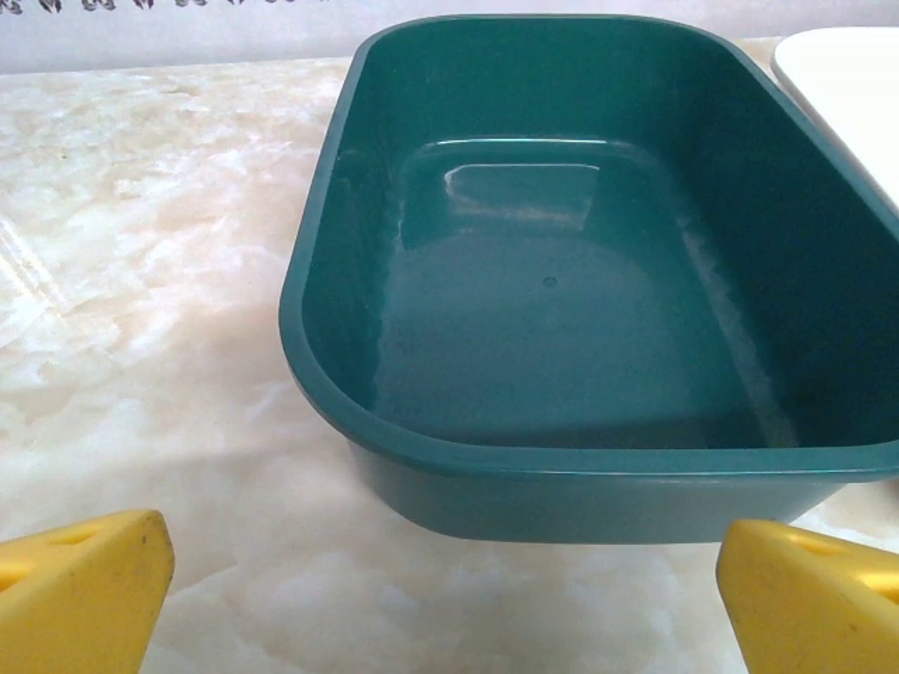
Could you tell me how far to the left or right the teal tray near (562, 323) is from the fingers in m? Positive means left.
-0.045
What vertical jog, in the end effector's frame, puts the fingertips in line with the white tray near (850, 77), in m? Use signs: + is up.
0.071
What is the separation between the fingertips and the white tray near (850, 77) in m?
0.305
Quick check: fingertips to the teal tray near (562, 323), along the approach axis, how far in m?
0.126
